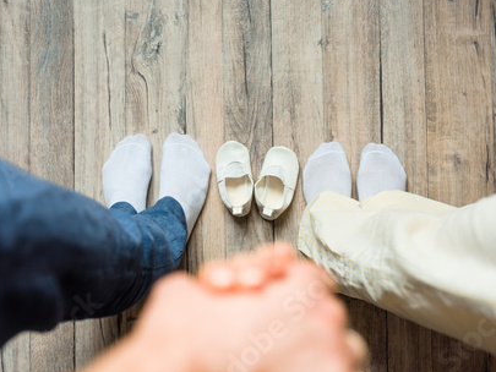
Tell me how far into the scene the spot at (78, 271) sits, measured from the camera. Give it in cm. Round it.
approximately 46 centimeters

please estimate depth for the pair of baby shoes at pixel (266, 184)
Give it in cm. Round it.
approximately 82 centimeters

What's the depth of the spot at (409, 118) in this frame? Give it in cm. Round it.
approximately 83 centimeters

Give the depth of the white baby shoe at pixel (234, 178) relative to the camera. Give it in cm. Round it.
approximately 82 centimeters

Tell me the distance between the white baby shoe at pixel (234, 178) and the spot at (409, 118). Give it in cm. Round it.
approximately 34 centimeters

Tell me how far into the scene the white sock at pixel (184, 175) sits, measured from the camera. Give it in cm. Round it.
approximately 81 centimeters

